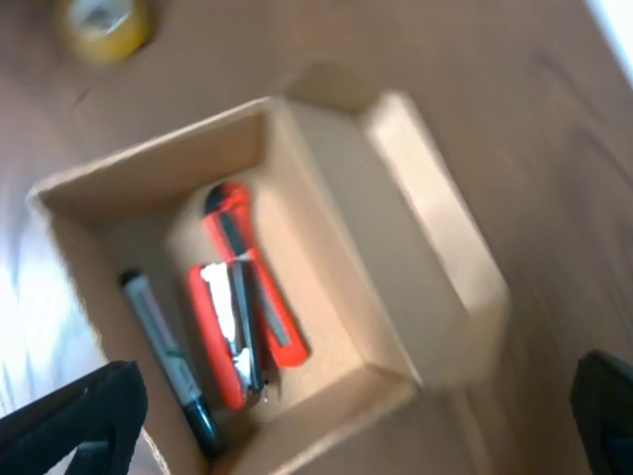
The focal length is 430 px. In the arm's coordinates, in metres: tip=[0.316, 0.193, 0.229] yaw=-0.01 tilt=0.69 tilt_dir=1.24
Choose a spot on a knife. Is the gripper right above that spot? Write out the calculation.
Knife: at (272, 317)
Spot straight below the gripper: (272, 349)
Gap right in the image ≈ -0.001 m
Gap up in the image ≈ 0.024 m
Image right, in the arm's axes = (cos(yaw), sin(yaw)) = (cos(-0.01), sin(-0.01)) = (1.000, -0.010)
Image up, in the arm's axes = (-sin(yaw), cos(yaw)) = (0.010, 1.000)
Move = gap right * image right + gap up * image up = -0.001 * (1.000, -0.010) + 0.024 * (0.010, 1.000) = (-0.001, 0.024) m
New position = tip + move = (0.316, 0.193) + (-0.001, 0.024) = (0.315, 0.217) m
Length of the move = sqrt((-0.001)^2 + 0.024^2) = 0.024 m
Lined up (within 0.02 m)? 0.024 >= 0.02, so no
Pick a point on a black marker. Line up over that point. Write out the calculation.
Black marker: at (160, 346)
Spot straight below the gripper: (272, 349)
Gap right in the image ≈ -0.078 m
Gap up in the image ≈ 0.002 m
Image right, in the arm's axes = (cos(yaw), sin(yaw)) = (cos(-0.01), sin(-0.01)) = (1.000, -0.010)
Image up, in the arm's axes = (-sin(yaw), cos(yaw)) = (0.010, 1.000)
Move = gap right * image right + gap up * image up = -0.078 * (1.000, -0.010) + 0.002 * (0.010, 1.000) = (-0.078, 0.003) m
New position = tip + move = (0.316, 0.193) + (-0.078, 0.003) = (0.238, 0.196) m
Length of the move = sqrt((-0.078)^2 + 0.003^2) = 0.078 m
Lined up before moving (within 0.02 m)? 0.078 >= 0.02, so no
